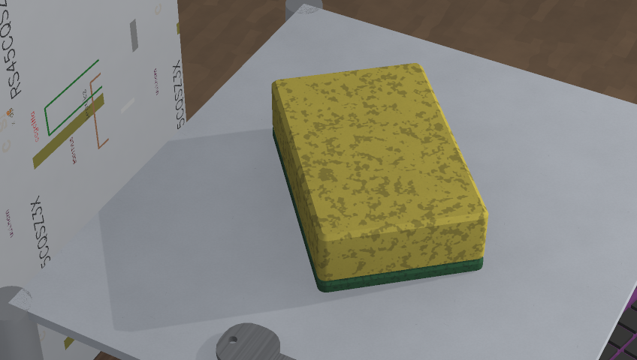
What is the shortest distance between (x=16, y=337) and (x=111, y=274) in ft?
0.157

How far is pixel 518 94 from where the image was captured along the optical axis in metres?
0.695

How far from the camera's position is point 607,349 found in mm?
923

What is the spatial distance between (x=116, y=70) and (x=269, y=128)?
427 mm

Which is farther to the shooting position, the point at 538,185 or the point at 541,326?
the point at 538,185

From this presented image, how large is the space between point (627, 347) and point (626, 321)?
0.080 ft

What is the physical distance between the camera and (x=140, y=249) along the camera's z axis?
0.609 meters

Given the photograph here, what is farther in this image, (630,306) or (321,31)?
(630,306)

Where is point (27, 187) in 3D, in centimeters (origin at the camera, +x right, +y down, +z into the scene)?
(-21.3, 0.5, 101.2)

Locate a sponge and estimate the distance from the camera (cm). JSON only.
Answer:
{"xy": [376, 178], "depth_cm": 59.5}

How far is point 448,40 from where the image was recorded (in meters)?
2.457

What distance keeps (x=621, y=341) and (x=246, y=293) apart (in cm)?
41.7

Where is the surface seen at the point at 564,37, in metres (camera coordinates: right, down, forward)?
(0.439, -0.254, 2.466)

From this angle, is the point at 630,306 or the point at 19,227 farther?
the point at 19,227

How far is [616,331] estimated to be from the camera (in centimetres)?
93.5

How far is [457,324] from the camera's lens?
1.886ft

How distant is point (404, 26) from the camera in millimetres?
2491

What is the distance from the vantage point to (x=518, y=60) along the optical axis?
2413 millimetres
